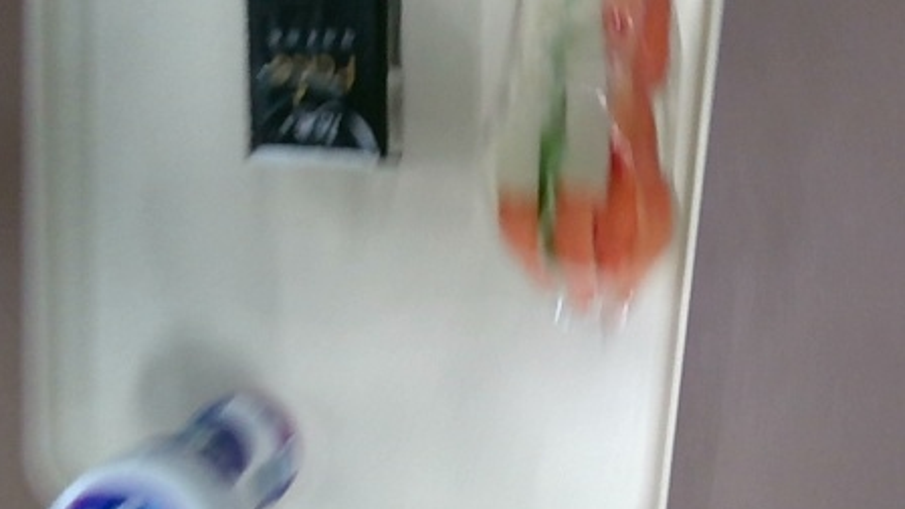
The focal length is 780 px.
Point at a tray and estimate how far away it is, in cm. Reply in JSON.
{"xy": [489, 443], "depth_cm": 32.1}
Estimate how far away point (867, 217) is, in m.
0.299
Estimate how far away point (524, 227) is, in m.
0.269
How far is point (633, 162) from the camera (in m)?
0.260
